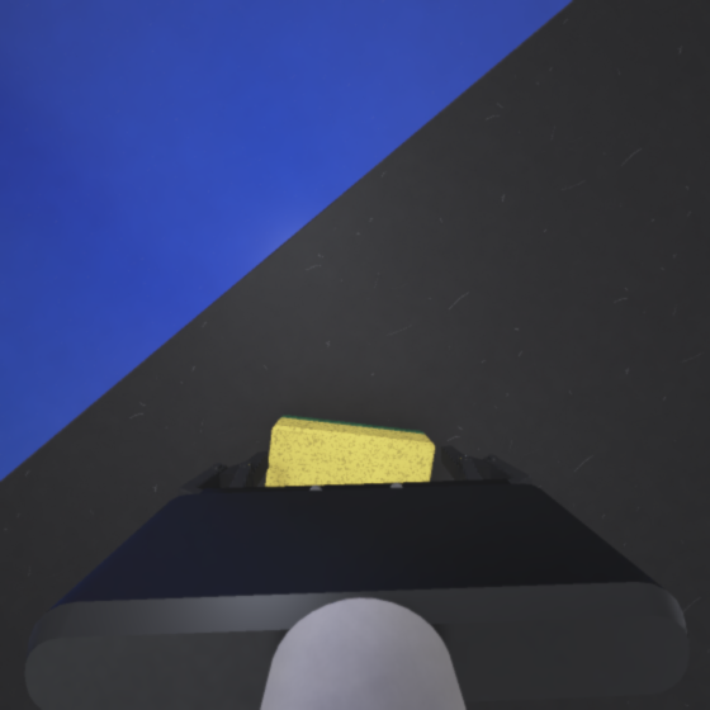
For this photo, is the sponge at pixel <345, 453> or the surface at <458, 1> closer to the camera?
The sponge at pixel <345, 453>.
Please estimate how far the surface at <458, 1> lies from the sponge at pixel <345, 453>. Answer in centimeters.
Roughly 178.0 centimeters.
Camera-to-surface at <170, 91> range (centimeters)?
Roughly 101.6 centimeters.
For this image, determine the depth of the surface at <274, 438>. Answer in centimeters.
Roughly 17.2 centimeters.
